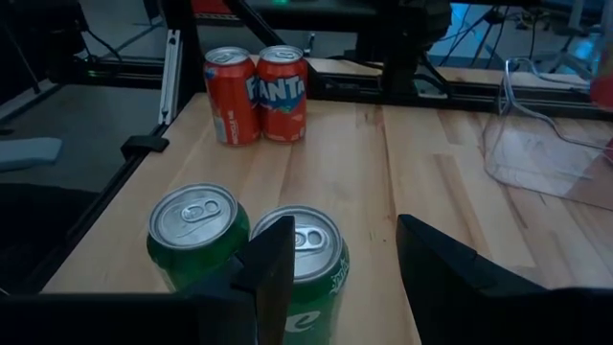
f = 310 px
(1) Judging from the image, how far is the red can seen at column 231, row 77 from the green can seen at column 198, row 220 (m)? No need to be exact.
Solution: Around 0.24 meters.
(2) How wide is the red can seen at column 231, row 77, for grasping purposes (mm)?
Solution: Around 61 millimeters.
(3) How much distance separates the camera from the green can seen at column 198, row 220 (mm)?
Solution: Around 193 millimeters.
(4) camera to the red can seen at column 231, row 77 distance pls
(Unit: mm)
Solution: Around 381 millimeters.
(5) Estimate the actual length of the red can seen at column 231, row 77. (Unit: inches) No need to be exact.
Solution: Around 5 inches.
